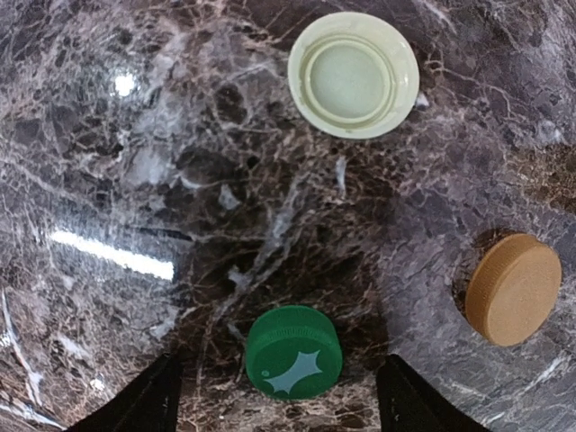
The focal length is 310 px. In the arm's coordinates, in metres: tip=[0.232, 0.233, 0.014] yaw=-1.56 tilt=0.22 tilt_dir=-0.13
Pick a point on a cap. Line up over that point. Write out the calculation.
Cap: at (292, 346)
Spot straight below the gripper: (280, 373)
Offset right in the picture ≈ 0.003 m
Offset up in the picture ≈ 0.020 m
Picture right, in the arm's axes = (cos(yaw), sin(yaw)) = (cos(-1.56), sin(-1.56)) = (0.011, -1.000)
Picture up, in the arm's axes = (-sin(yaw), cos(yaw)) = (1.000, 0.011)
Move = offset right * picture right + offset up * picture up = 0.003 * (0.011, -1.000) + 0.020 * (1.000, 0.011) = (0.020, -0.003) m
Goal = tip + move = (0.232, 0.233) + (0.020, -0.003) = (0.252, 0.230) m
Length of the move = sqrt(0.020^2 + (-0.003)^2) = 0.02022 m
Already lined up (within 0.02 m)? 0.02022 >= 0.02, so no
